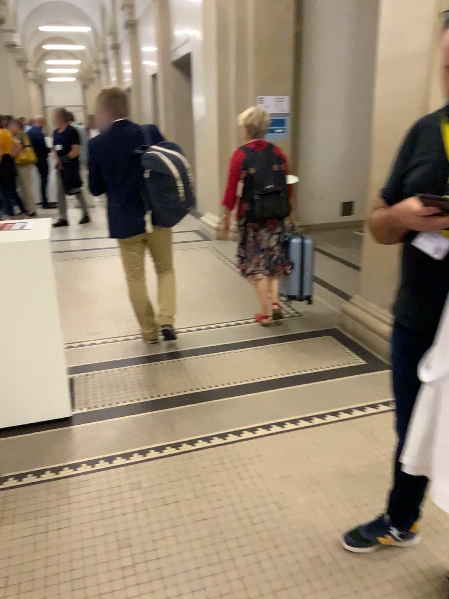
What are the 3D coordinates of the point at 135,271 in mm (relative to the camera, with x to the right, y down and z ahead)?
(-625, -183, 3471)

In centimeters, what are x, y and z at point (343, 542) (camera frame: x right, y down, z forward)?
(44, 92, 187)

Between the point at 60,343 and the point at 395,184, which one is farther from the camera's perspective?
the point at 60,343

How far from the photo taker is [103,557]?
6.01 feet

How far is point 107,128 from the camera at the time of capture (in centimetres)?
317

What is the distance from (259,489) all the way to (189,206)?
70.8 inches

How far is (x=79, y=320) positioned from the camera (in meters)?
4.02

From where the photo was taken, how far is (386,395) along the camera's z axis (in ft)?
9.39

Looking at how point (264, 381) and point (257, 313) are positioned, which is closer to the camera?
point (264, 381)

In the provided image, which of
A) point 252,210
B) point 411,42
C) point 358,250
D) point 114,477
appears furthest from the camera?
point 358,250

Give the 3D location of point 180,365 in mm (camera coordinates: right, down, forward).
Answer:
(-300, 444, 3295)

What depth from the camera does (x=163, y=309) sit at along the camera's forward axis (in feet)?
11.6

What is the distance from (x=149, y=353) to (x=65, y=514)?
1496mm

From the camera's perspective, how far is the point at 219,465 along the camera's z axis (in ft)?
7.60

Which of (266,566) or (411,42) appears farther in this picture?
(411,42)

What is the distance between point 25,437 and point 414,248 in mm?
2084

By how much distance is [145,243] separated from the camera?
341 centimetres

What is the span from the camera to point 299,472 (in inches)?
89.0

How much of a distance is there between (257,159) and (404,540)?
2482 mm

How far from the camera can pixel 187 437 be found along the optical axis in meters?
2.53

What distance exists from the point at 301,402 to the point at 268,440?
1.33 feet

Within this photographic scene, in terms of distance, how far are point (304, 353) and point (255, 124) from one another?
164cm

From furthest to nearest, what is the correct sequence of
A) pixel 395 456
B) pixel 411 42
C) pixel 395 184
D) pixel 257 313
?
1. pixel 257 313
2. pixel 411 42
3. pixel 395 456
4. pixel 395 184
